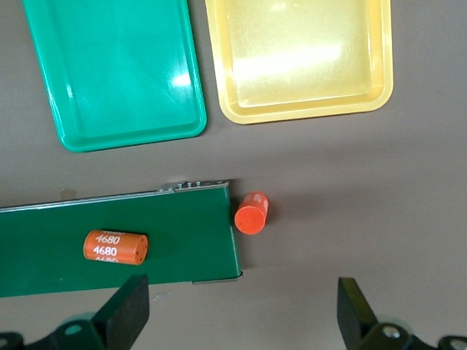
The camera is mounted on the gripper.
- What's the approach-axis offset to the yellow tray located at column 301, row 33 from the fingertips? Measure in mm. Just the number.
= 364
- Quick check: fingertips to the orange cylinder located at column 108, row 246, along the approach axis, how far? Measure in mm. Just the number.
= 320
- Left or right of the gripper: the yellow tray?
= right
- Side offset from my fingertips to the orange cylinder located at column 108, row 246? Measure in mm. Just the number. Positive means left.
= 229
